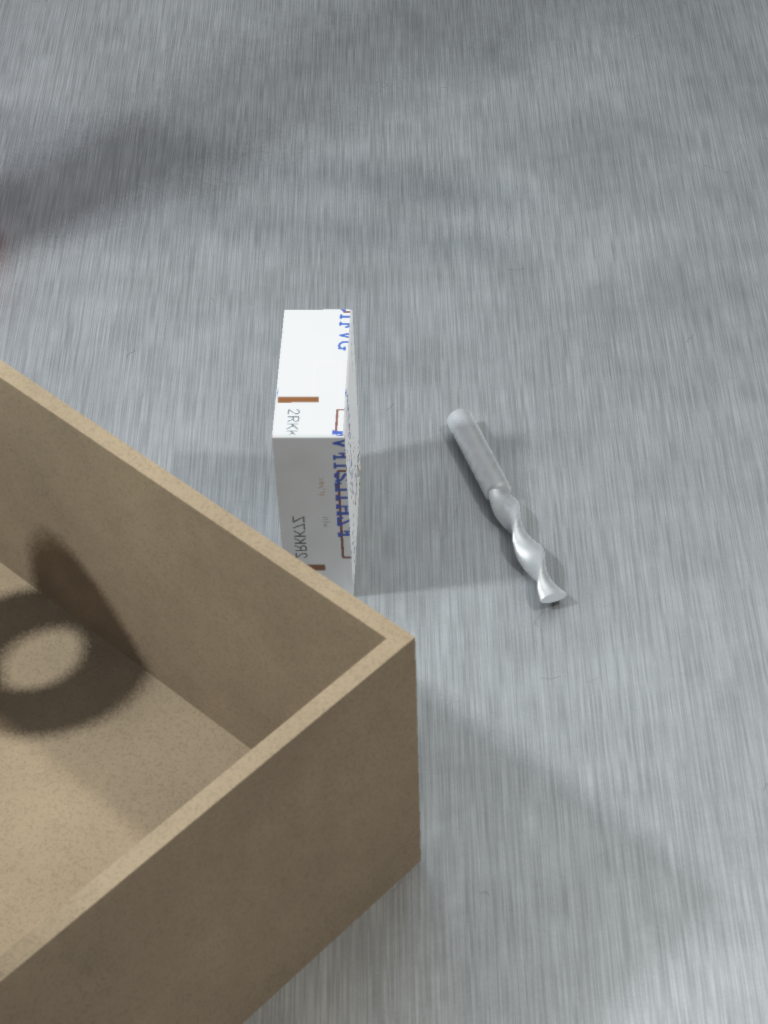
Which one is more in the foreground, the surface at (672, 207) or the surface at (207, 560)?

the surface at (207, 560)

Which one is more in the foreground, the surface at (242, 851) or the box near (318, 442)?

the surface at (242, 851)

Which one is more in the foreground, the surface at (17, 610) or the surface at (379, 861)?

the surface at (379, 861)

distance camera the surface at (256, 562)

0.69 m

how far is the surface at (256, 562) from the box near (318, 442) in real life

0.10 m

Depth of the surface at (198, 914) from the viewer?

0.64 m

What is the distance between the surface at (17, 610) and the surface at (672, 207), measured point to point?

0.39 m

